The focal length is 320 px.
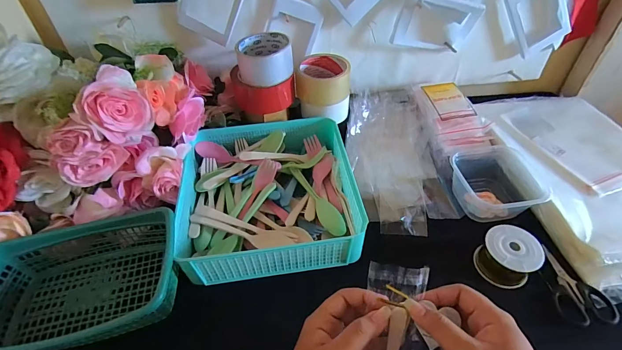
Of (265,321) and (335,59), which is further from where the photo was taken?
(265,321)

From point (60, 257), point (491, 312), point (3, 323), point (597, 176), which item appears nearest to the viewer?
point (491, 312)

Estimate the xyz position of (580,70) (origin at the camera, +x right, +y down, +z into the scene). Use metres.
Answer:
(0.584, -0.227, 0.702)

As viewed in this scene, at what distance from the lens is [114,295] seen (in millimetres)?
424

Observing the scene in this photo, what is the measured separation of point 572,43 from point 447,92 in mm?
320

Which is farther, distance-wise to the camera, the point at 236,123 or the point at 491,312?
the point at 236,123

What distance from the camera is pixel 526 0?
1.903 feet

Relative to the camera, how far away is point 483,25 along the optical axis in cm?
60.2

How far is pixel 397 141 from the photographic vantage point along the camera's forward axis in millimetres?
601

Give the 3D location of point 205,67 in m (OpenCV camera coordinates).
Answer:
(-0.197, -0.202, 0.608)

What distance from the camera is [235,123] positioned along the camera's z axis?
1.896 ft

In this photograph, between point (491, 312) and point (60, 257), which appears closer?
point (491, 312)

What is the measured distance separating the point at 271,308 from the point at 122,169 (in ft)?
1.233

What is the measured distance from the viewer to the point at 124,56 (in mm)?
497

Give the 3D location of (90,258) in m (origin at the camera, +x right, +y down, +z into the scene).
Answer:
(-0.320, 0.121, 0.468)

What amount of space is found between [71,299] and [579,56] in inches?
40.23

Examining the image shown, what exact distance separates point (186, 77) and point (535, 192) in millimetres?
577

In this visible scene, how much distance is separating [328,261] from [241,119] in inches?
11.89

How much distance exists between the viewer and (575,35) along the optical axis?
0.641 metres

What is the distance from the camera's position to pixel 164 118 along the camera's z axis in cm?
46.9

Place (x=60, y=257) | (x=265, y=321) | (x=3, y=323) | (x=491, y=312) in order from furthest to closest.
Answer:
(x=265, y=321), (x=60, y=257), (x=3, y=323), (x=491, y=312)

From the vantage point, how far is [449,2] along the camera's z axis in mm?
562

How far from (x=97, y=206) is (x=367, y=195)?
0.395 m
